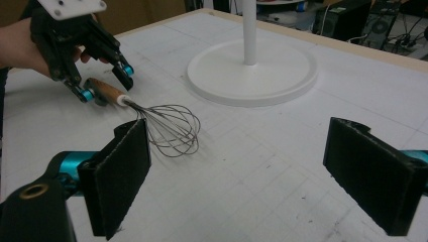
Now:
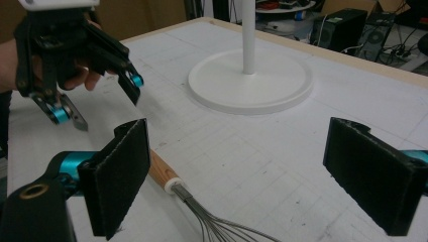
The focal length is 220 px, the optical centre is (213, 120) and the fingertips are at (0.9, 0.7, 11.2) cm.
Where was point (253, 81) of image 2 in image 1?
[255, 72]
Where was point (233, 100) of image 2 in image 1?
[234, 92]
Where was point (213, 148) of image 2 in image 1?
[214, 142]
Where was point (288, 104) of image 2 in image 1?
[291, 95]
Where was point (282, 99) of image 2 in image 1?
[285, 90]
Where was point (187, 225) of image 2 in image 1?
[187, 223]
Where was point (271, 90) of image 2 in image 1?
[273, 81]
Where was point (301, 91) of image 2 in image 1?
[305, 81]
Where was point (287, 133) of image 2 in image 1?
[291, 125]
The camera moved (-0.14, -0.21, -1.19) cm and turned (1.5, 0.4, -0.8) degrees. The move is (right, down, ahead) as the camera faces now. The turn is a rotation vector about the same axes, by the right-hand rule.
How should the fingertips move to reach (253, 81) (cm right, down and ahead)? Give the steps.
In image 1: (255, 72)
Lens distortion: small
Corrected for the turn = (255, 72) rotated by (-1.5, -0.4, 0.8) degrees = (254, 79)
Shift in y = 79 - 81 = -2 px, too small to triangulate
Depth by eye ≈ 35.0 cm
Right of the camera = (x - centre x) * depth / focal length = (253 - 213) * 35.0 / 220 = 6.4 cm
Down from the camera = (y - centre y) * depth / focal length = (81 - 120) * 35.0 / 220 = -6.2 cm
Offset = (right, down, depth) - fingertips = (6.4, -6.2, 35.0) - (0.9, 0.7, 11.2) = (5.5, -6.9, 23.8) cm
Is that point where the fingertips would close? no
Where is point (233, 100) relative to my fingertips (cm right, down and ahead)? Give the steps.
In image 1: (234, 92)
Lens distortion: small
Corrected for the turn = (234, 92) rotated by (-1.5, -0.4, 0.8) degrees = (233, 98)
Shift in y = 98 - 100 = -2 px, too small to triangulate
Depth by eye ≈ 31.2 cm
Right of the camera = (x - centre x) * depth / focal length = (233 - 213) * 31.2 / 220 = 2.8 cm
Down from the camera = (y - centre y) * depth / focal length = (100 - 120) * 31.2 / 220 = -2.8 cm
Offset = (right, down, depth) - fingertips = (2.8, -2.8, 31.2) - (0.9, 0.7, 11.2) = (1.9, -3.5, 20.0) cm
Is that point where the fingertips would close? no
